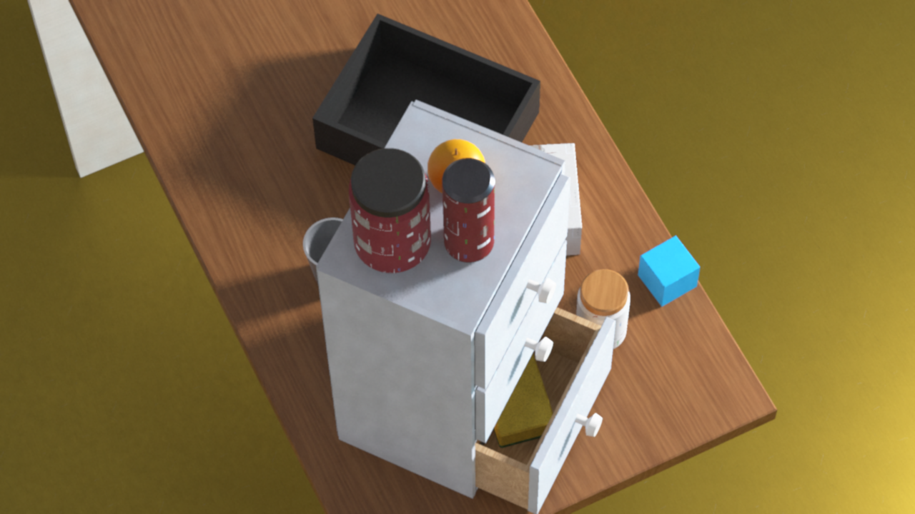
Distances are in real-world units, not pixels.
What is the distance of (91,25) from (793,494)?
4.553ft

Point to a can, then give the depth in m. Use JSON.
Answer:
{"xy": [468, 209], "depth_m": 2.461}

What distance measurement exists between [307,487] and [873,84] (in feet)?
4.009

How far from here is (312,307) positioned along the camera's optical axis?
3.028 meters

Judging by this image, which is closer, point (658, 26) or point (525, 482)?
point (525, 482)

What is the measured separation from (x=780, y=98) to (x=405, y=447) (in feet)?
5.203

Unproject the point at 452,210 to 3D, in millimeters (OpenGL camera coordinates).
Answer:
(-5, 47, -2475)

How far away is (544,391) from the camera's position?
2.919 m

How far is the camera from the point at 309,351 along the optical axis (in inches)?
118.06

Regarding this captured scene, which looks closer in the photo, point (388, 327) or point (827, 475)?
point (388, 327)

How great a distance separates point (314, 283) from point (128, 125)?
115.7 cm

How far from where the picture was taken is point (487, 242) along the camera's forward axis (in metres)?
2.538

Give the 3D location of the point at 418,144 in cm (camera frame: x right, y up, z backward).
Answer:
(-4.2, 12.1, -263.5)

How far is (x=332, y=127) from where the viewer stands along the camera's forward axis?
10.060 ft

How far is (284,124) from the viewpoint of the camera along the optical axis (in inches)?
124.21

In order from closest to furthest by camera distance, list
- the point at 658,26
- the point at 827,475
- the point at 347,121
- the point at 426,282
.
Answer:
the point at 426,282, the point at 347,121, the point at 827,475, the point at 658,26

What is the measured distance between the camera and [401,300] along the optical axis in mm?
2545

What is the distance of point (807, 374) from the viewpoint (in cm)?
398.3

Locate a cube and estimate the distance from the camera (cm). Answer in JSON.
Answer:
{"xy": [668, 270], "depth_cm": 298.8}
